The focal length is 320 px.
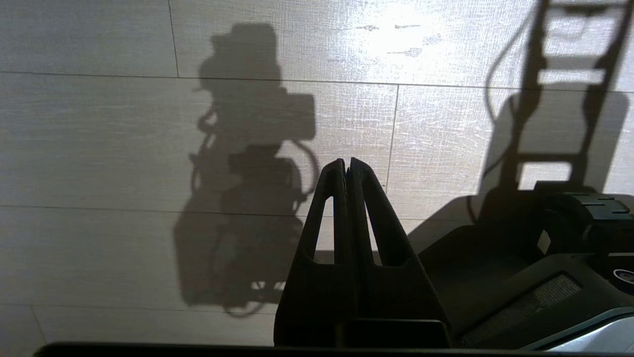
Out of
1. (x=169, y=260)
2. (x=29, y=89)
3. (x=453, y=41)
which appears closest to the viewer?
(x=453, y=41)

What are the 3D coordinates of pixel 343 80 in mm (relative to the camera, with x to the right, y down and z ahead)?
(32, -129, 413)

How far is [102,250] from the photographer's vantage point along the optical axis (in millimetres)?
521

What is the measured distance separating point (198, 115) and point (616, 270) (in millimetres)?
483

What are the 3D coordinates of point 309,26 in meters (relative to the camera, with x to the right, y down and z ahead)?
(-0.011, -0.186, 0.389)

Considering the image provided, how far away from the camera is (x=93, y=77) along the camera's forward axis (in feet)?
1.37

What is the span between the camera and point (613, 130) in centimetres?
42.8

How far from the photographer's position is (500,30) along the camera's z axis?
0.39m

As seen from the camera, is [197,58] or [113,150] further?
[113,150]

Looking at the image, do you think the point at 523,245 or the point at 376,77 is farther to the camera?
the point at 523,245

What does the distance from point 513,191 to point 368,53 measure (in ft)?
0.95

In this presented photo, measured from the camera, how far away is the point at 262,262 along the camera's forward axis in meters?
0.52

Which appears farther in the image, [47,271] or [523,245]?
[47,271]

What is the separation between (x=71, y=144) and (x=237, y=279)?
1.036ft

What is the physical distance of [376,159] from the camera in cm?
45.2

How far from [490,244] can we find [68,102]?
25.23 inches

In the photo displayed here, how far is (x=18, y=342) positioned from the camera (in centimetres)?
60.9

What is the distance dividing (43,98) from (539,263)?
0.63 m

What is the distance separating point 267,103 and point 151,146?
0.18 m

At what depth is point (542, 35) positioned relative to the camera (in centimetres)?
38.7

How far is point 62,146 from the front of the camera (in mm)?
456

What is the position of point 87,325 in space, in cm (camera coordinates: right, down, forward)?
(-42.4, 26.6, 58.7)

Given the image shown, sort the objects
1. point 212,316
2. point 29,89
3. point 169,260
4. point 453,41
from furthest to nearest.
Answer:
point 212,316 > point 169,260 > point 29,89 > point 453,41
